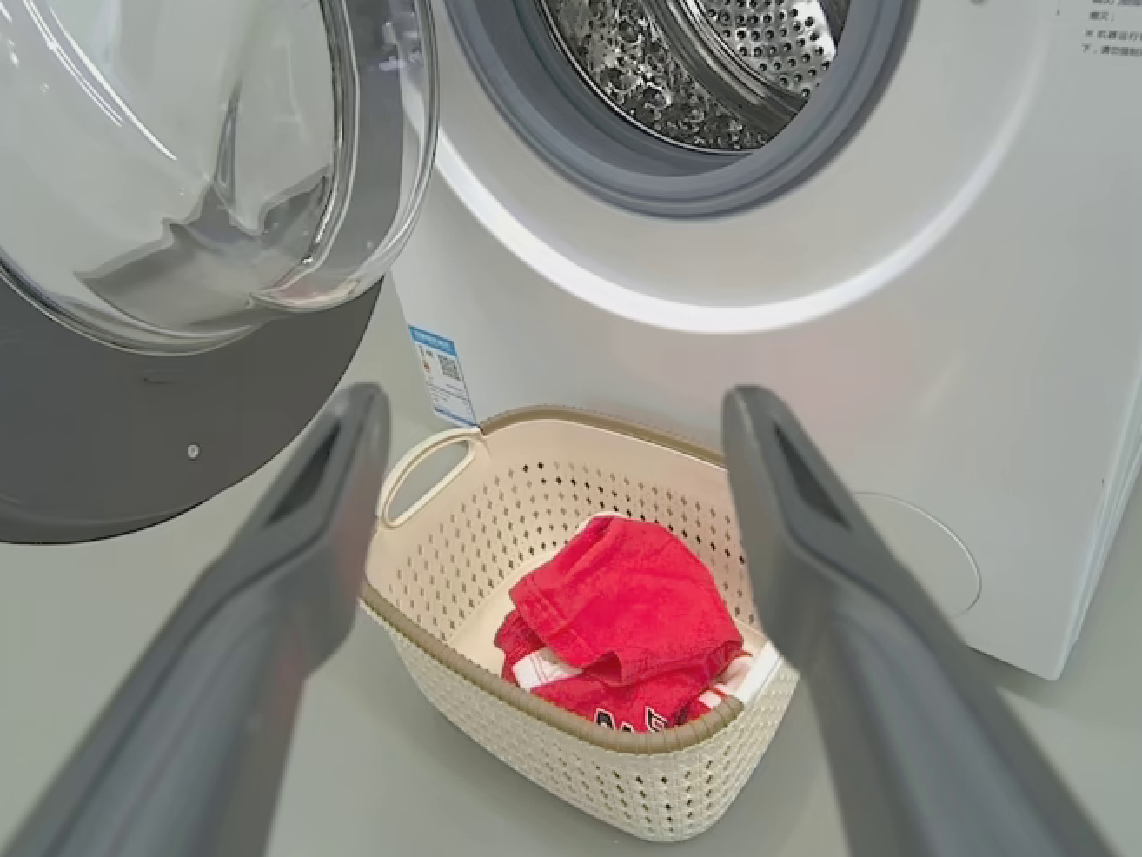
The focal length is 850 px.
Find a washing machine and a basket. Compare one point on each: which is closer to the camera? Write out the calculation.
Washing machine: pixel (710, 35), depth ≈ 50.8 cm
Basket: pixel (564, 466), depth ≈ 64.6 cm
Comparison: 50.8 < 64.6
Closer to the camera: washing machine
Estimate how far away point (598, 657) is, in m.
0.473
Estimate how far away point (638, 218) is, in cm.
55.9
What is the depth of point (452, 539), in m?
0.635
